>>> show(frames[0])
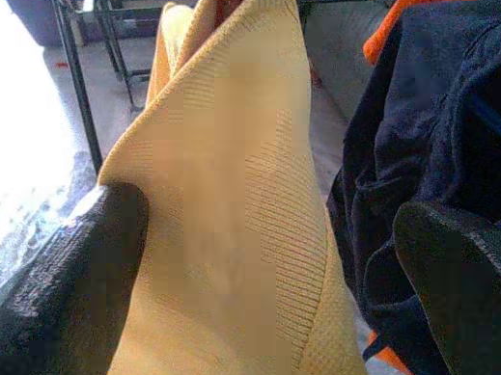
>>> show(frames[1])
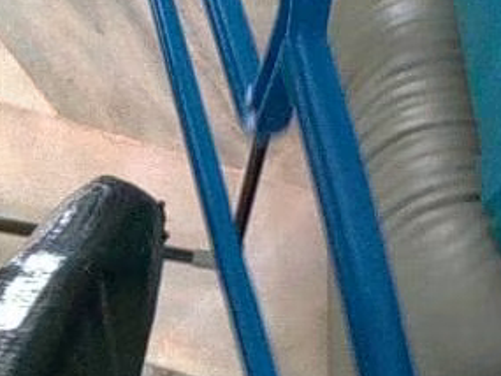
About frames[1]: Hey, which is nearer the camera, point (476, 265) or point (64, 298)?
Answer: Point (64, 298)
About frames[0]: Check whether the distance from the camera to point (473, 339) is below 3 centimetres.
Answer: Nope
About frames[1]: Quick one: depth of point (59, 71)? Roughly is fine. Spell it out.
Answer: One hundred one centimetres
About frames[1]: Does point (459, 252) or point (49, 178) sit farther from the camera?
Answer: Point (49, 178)
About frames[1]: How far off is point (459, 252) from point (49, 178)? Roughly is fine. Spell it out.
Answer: Sixty centimetres
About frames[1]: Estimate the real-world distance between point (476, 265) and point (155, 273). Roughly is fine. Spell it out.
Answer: Thirty-nine centimetres
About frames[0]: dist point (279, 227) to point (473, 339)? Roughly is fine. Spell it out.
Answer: Four centimetres
